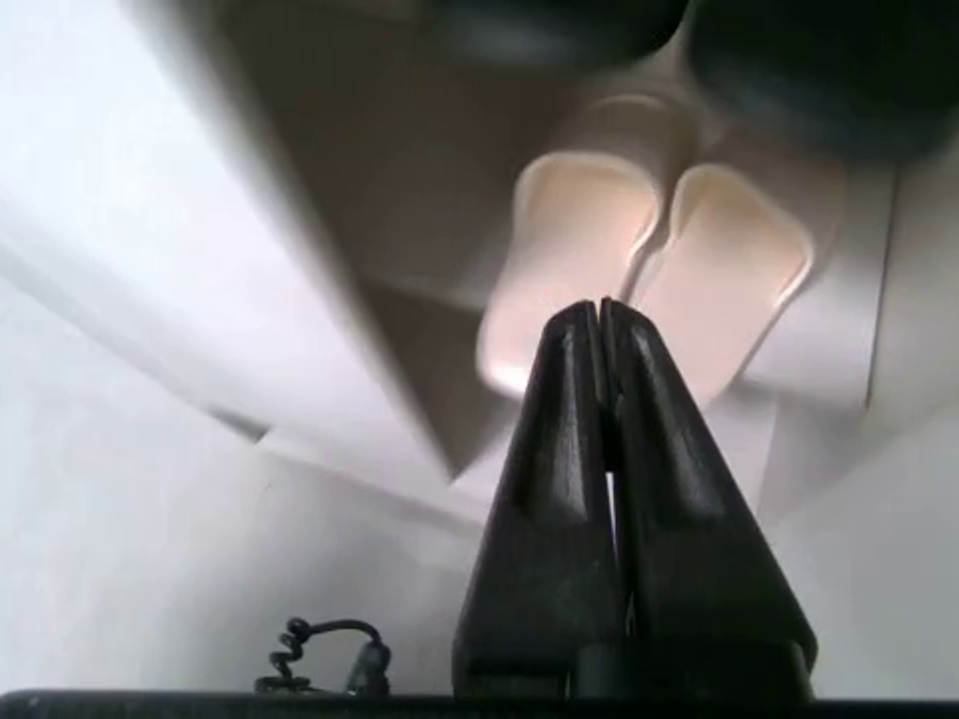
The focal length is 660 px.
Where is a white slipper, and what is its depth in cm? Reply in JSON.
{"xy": [592, 188], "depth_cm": 41.9}
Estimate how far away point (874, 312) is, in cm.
41.6
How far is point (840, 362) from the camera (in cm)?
40.3
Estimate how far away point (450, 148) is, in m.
0.474
